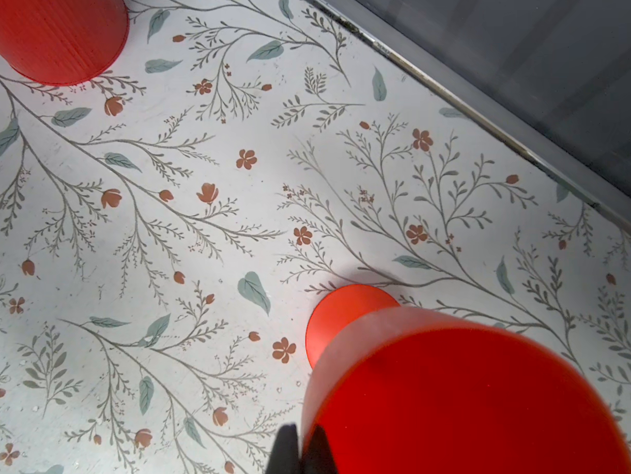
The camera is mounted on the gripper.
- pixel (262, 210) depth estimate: 0.27 m
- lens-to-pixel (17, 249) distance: 0.25 m
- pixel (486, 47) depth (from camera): 0.30 m
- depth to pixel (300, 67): 0.30 m
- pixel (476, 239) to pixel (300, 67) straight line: 0.20 m
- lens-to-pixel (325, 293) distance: 0.26 m
